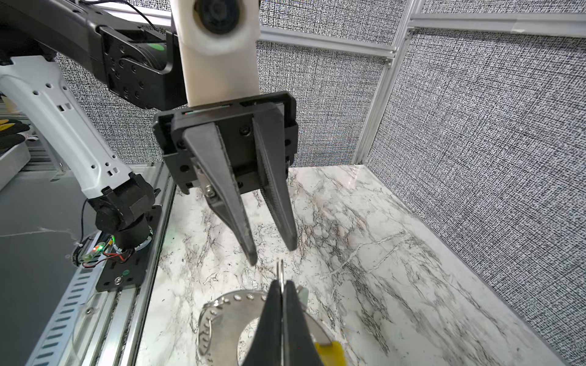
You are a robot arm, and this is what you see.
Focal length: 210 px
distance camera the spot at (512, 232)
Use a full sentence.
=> The spot at (512, 232) has a depth from the camera of 0.462m.
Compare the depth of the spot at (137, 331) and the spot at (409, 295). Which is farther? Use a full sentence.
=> From the camera's viewpoint, the farther of the spot at (137, 331) and the spot at (409, 295) is the spot at (409, 295).
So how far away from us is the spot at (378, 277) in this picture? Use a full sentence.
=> The range from the camera to the spot at (378, 277) is 0.454m.
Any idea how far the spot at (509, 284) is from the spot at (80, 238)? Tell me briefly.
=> Straight-line distance, the spot at (509, 284) to the spot at (80, 238): 0.950m.
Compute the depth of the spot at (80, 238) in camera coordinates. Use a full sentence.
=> The distance from the camera to the spot at (80, 238) is 0.434m.
